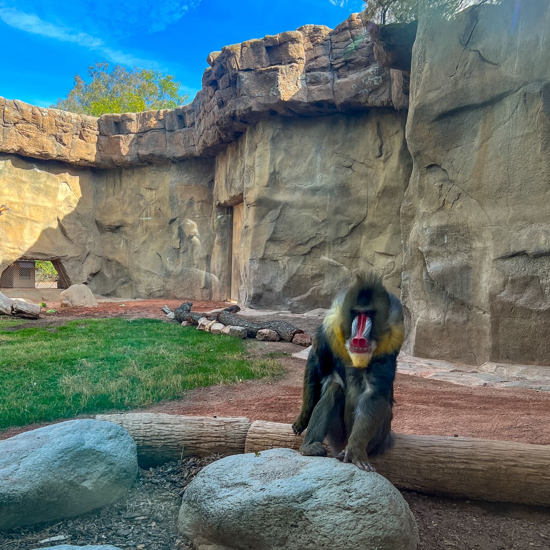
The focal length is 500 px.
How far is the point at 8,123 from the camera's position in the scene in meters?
18.3

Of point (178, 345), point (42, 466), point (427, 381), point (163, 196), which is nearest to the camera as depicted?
point (42, 466)

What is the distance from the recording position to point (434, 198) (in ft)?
28.8

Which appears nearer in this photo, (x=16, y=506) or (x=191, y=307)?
(x=16, y=506)

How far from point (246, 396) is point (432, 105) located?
5.66 meters

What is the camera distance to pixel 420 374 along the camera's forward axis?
7629mm

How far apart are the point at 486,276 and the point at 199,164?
1461 centimetres

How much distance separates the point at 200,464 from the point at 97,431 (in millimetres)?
852

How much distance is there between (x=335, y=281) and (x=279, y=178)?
3619mm

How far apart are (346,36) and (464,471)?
12900 millimetres

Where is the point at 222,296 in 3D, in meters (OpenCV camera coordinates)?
(-2.01, 0.84, 19.38)

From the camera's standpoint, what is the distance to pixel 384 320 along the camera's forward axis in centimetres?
335

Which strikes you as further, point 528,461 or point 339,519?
point 528,461

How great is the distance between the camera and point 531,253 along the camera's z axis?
7434 millimetres

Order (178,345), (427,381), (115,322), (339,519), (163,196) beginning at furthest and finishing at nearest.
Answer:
(163,196) → (115,322) → (178,345) → (427,381) → (339,519)

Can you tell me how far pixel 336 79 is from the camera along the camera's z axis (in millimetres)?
13820

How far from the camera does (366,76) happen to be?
13305 mm

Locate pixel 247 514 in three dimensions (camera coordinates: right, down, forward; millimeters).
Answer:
(-161, 1390, 2924)

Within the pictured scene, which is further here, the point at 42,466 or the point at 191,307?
the point at 191,307

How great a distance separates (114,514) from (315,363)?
1.74 m

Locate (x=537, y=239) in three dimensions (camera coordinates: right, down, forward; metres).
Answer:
(3.85, -0.52, 7.37)

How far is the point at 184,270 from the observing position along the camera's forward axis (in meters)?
20.6

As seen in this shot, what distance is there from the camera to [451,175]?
334 inches
